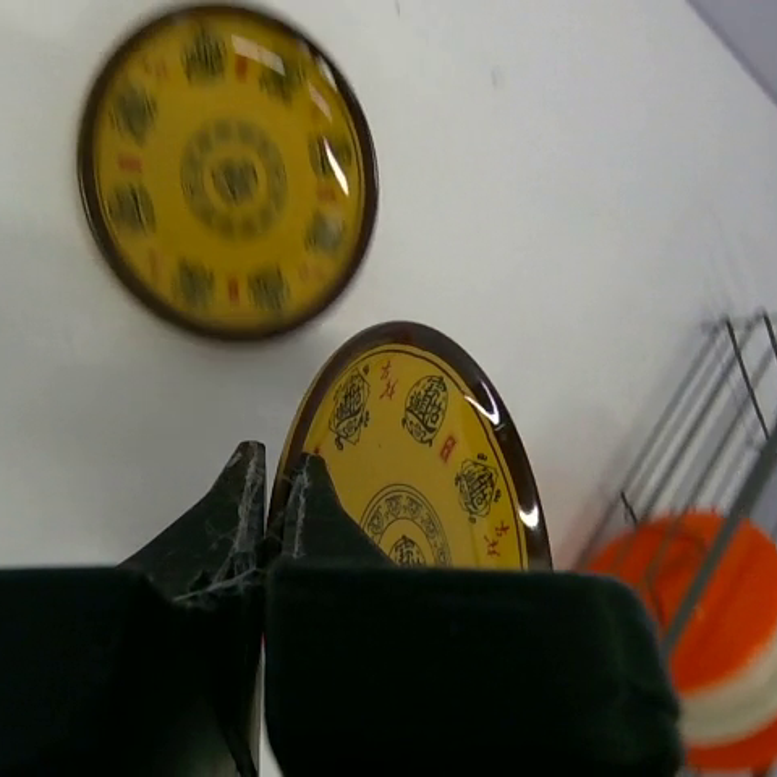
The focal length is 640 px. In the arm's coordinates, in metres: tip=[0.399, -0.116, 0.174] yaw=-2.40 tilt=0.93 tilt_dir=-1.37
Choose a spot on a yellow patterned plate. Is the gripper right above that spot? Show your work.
Yellow patterned plate: pixel (229, 169)
Where the gripper would land: (91, 394)
Gap right in the image ≈ 0.062 m
Gap up in the image ≈ 0.102 m
Image right, in the arm's axes = (cos(yaw), sin(yaw)) = (cos(-2.40), sin(-2.40)) = (-0.737, -0.675)
Image up, in the arm's axes = (-sin(yaw), cos(yaw)) = (0.675, -0.737)
Move = gap right × image right + gap up × image up = 0.062 × (-0.737, -0.675) + 0.102 × (0.675, -0.737) = (0.023, -0.117) m
Goal = tip + move = (0.399, -0.116) + (0.023, -0.117) = (0.422, -0.233) m
Length of the move = √(0.023² + (-0.117)²) = 0.119 m
Lined up (within 0.02 m)? 0.119 ≥ 0.02, so no
